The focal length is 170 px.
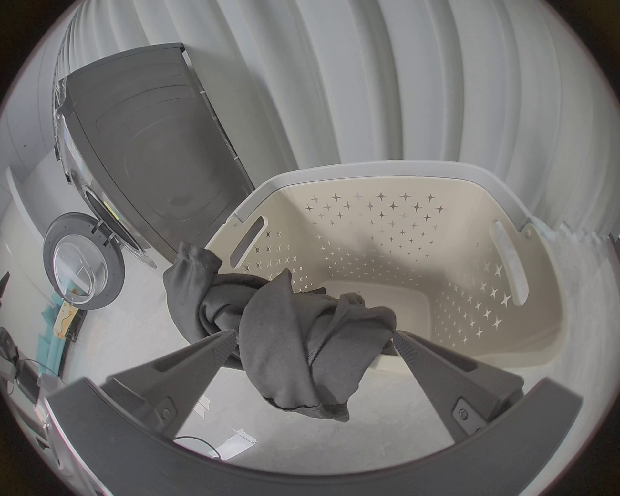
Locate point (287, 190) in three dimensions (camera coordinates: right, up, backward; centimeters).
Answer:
(-4.5, 11.1, -31.5)

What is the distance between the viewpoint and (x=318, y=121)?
0.428m

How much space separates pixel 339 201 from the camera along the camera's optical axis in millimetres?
303

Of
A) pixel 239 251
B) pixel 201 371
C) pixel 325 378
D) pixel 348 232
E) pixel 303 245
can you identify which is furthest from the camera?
pixel 303 245

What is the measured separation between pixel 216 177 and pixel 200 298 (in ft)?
1.487

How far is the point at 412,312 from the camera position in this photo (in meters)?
0.377

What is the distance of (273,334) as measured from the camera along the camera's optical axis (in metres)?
0.114

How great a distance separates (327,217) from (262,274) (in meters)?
0.173

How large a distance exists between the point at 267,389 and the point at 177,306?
4.48 inches

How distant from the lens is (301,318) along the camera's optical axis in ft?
0.408

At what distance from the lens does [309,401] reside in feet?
0.316

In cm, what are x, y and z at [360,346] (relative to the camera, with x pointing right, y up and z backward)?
(3.3, -6.7, -10.0)

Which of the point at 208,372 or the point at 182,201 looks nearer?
the point at 208,372

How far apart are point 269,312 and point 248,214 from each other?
197mm

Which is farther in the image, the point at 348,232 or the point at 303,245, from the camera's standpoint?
the point at 303,245

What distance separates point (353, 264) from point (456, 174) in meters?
0.306

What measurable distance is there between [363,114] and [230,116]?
0.405 metres

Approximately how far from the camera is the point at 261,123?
1.530ft

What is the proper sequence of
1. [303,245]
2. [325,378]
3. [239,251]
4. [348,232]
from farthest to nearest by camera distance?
[303,245] > [348,232] > [239,251] > [325,378]

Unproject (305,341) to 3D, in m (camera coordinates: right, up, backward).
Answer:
(-0.004, -0.068, -0.111)

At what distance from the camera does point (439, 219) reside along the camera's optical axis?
0.243 meters

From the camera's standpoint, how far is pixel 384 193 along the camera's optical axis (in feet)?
0.841

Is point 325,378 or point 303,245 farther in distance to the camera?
point 303,245
